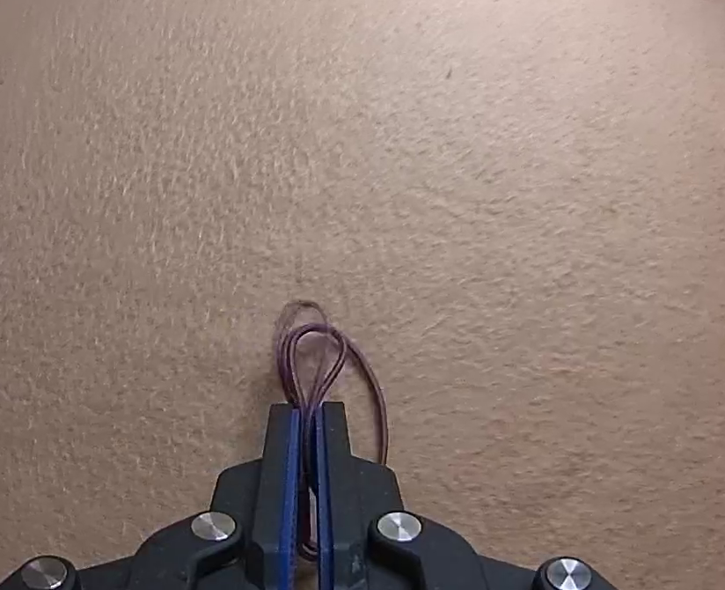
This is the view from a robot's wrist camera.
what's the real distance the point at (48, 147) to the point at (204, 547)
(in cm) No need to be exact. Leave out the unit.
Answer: 17
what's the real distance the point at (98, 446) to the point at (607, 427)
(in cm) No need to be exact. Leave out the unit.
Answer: 15
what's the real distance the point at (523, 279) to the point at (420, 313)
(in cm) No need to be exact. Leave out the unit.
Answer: 3
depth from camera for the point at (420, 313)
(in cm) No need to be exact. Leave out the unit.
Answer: 16
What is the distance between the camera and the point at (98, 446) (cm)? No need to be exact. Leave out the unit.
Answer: 14
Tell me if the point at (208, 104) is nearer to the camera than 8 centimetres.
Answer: No
